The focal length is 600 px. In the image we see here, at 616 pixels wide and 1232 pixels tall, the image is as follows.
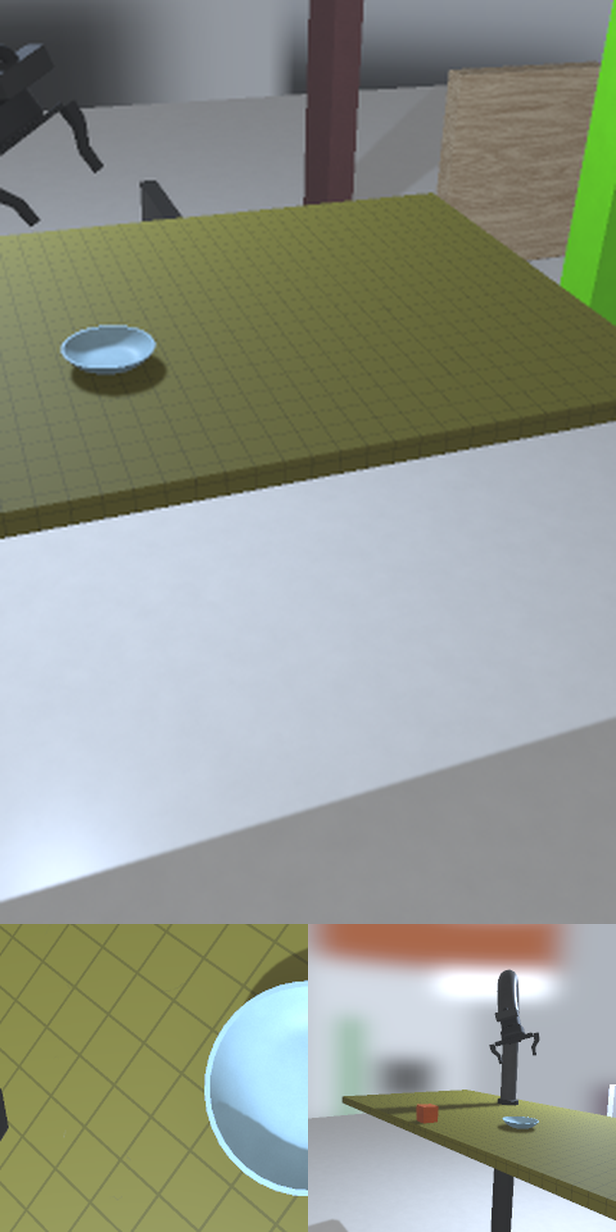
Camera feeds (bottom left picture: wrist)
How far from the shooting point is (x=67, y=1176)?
374mm

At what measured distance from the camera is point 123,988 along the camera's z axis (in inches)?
14.51

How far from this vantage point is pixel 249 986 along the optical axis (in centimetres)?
33.4

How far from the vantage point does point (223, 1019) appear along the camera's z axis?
13.35 inches
